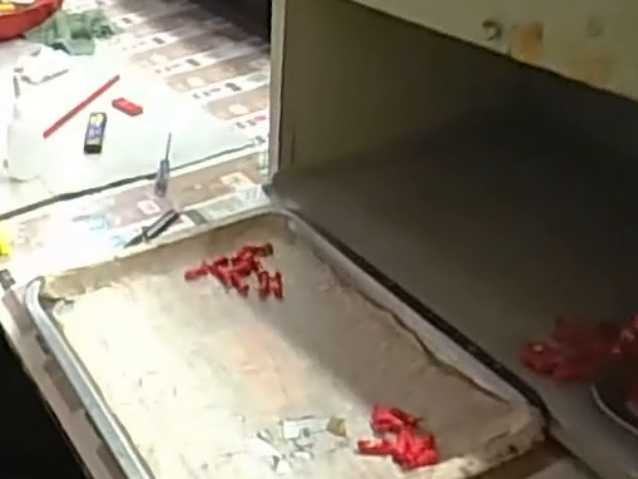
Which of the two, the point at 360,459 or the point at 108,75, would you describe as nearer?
the point at 360,459

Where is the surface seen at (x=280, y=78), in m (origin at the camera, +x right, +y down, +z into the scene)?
(-0.037, -0.144, 0.759)

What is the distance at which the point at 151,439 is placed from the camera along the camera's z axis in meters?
0.536

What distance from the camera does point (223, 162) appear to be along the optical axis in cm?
86.0

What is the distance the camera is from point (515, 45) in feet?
1.824

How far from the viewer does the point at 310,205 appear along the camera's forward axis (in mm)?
794

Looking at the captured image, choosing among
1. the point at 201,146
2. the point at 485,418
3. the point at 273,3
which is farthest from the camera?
the point at 201,146

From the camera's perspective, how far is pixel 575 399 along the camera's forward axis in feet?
1.911

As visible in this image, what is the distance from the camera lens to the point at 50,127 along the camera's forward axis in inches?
34.63

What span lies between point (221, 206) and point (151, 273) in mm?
130

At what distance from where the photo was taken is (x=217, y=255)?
0.711 m

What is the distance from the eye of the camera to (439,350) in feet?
2.077

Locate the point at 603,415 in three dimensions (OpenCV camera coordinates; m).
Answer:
(0.163, 0.106, 0.563)

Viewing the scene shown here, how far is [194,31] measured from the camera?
1.164 metres

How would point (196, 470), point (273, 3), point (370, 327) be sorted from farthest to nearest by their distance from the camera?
1. point (273, 3)
2. point (370, 327)
3. point (196, 470)

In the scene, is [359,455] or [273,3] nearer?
[359,455]

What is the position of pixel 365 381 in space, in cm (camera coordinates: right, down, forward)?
(2.9, 10.0, 61.6)

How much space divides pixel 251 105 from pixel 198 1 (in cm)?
35.7

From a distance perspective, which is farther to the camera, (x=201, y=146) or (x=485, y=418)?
(x=201, y=146)

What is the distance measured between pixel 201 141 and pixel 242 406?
0.395 meters

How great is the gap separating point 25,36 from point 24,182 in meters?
0.405

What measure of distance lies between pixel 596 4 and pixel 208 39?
707 mm

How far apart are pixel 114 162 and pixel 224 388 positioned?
346mm
